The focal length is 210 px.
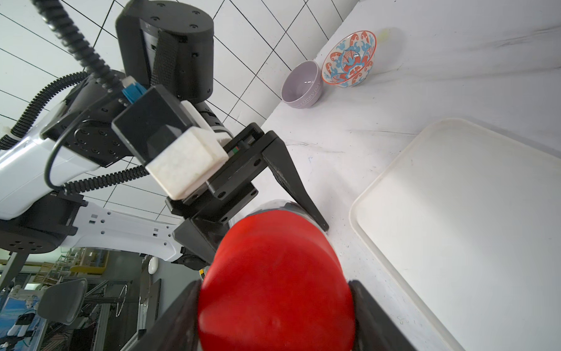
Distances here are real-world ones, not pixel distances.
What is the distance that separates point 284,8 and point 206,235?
602 millimetres

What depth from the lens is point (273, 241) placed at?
0.270 feet

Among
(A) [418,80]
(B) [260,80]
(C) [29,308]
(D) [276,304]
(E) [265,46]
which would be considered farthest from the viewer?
(C) [29,308]

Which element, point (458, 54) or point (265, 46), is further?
point (265, 46)

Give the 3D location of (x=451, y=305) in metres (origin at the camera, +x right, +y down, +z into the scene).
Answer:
(0.208, 0.147, 0.264)

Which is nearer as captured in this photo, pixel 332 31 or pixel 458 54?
pixel 458 54

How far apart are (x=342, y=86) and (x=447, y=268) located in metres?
0.355

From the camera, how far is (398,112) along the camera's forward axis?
394mm

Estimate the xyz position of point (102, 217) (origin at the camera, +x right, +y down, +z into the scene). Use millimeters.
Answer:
(-309, 67, 353)

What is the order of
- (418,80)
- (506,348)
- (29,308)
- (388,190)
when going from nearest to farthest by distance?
1. (506,348)
2. (388,190)
3. (418,80)
4. (29,308)

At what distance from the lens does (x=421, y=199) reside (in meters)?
0.320

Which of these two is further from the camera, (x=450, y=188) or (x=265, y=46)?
(x=265, y=46)

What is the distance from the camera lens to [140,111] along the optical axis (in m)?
0.096

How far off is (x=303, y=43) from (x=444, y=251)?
59.3 centimetres

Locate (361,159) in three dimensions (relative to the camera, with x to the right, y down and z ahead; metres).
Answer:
(0.155, -0.029, 0.412)

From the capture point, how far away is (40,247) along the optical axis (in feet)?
1.002

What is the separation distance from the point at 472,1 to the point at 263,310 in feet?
1.831

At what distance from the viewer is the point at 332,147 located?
46.6cm

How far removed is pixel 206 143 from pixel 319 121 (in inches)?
17.85

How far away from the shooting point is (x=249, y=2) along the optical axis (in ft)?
1.685

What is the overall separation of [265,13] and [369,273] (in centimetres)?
60.4

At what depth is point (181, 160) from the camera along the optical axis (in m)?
0.096

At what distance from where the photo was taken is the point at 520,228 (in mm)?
247
